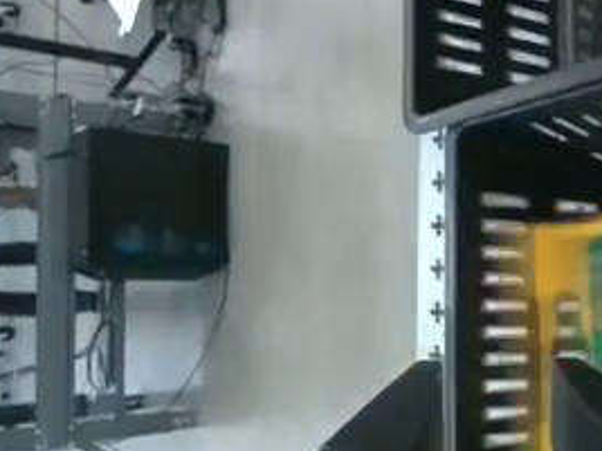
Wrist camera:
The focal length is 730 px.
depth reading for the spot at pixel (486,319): 18 centimeters.
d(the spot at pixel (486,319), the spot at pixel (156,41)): 289 centimeters.
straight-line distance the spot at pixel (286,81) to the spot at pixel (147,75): 99 centimeters.
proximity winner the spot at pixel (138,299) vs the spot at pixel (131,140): The spot at pixel (131,140).
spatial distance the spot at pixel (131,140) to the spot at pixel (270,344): 79 centimeters.
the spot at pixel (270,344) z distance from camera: 242 centimeters.
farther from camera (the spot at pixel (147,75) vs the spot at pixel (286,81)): The spot at pixel (147,75).
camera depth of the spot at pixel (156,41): 292 centimeters.
